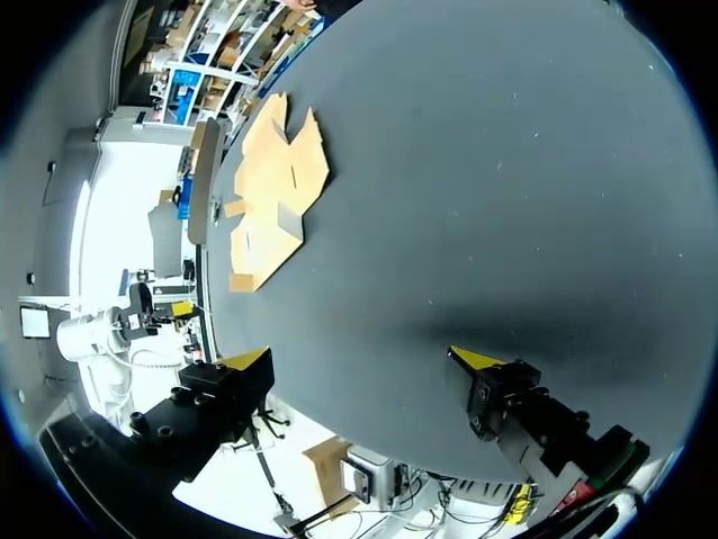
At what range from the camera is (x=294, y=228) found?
0.27 metres

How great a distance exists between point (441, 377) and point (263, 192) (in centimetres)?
39.2

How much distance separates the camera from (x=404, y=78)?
0.18 meters

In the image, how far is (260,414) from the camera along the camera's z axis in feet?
6.70

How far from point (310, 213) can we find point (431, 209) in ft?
0.53

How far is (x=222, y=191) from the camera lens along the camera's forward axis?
2.185 ft

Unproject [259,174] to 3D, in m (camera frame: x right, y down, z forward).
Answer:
(-0.196, -0.186, 0.413)

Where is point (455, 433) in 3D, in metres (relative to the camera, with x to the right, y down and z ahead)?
(0.077, 0.133, 0.146)

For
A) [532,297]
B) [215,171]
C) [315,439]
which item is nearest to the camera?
[532,297]

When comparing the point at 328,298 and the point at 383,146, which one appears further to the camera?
the point at 328,298

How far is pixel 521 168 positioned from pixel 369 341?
18.9cm

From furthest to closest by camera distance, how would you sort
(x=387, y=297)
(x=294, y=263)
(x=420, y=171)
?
(x=294, y=263) > (x=387, y=297) > (x=420, y=171)

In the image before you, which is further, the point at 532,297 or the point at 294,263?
the point at 294,263

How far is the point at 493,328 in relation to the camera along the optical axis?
0.14 meters

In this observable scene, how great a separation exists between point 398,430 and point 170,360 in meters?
3.37

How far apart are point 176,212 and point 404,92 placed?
340.2cm

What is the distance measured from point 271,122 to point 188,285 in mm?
1368

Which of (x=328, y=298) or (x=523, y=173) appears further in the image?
(x=328, y=298)

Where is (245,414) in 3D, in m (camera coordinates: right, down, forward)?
(-0.045, 0.058, 0.074)

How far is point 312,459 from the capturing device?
922mm

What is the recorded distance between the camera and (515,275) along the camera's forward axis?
126 mm

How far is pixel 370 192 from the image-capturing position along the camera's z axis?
0.21 meters

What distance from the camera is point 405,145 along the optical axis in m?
0.18
